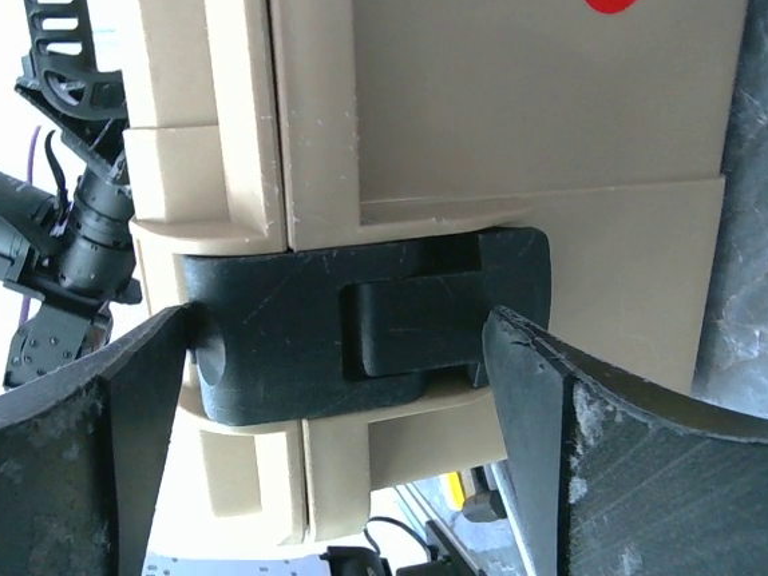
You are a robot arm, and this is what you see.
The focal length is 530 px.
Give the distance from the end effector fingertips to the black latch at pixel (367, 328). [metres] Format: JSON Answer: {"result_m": 0.013}
